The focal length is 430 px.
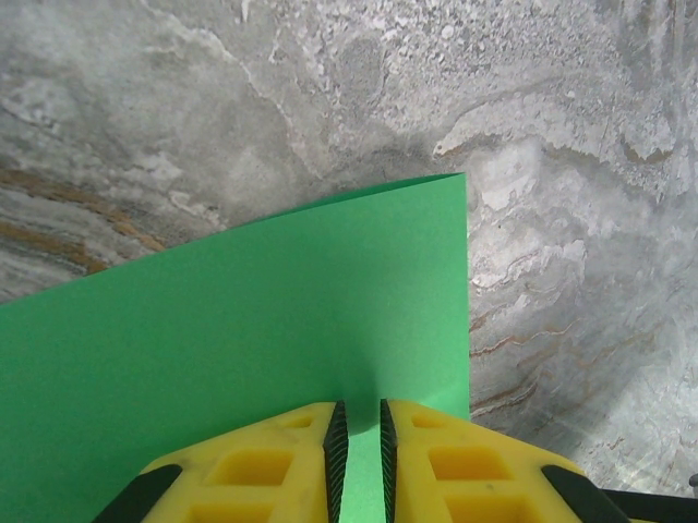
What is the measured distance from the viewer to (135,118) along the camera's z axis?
60 millimetres

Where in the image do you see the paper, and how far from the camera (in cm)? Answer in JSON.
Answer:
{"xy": [273, 316], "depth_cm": 7.9}

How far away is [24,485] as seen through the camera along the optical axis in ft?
0.208

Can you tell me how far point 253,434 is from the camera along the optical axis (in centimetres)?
7.2

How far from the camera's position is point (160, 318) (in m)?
0.069

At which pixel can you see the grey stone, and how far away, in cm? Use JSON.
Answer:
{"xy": [218, 87], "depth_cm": 6.6}

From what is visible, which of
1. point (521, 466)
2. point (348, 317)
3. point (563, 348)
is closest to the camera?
point (521, 466)

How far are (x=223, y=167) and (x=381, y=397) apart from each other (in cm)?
6.2

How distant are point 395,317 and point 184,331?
0.045 m

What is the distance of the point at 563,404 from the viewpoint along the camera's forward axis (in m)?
0.152

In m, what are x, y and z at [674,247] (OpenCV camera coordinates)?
(0.135, -0.006, 0.178)

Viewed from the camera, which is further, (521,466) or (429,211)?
(429,211)

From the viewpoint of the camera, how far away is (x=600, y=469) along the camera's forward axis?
18.4 cm

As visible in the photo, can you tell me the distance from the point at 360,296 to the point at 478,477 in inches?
1.54

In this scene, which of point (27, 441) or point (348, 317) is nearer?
point (27, 441)

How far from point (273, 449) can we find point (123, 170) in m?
0.048

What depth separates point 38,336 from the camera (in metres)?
0.060

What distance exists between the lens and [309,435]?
0.072 m

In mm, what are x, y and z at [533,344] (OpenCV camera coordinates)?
(56, 26, 132)
